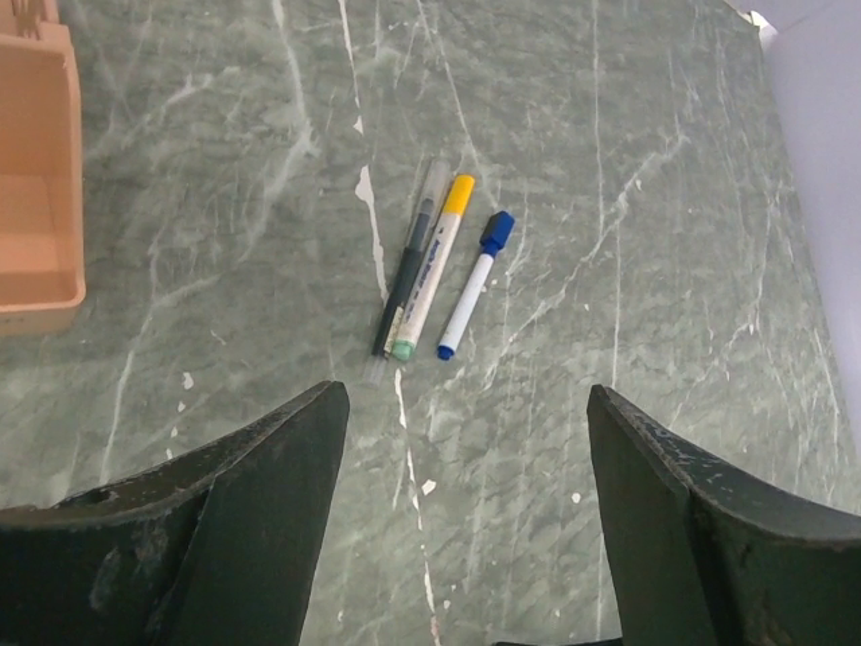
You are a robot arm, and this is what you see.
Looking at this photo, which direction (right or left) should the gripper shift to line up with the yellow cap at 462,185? left
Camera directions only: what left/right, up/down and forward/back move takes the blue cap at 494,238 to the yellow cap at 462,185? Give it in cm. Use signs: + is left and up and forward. (2.0, 3.2, -0.4)
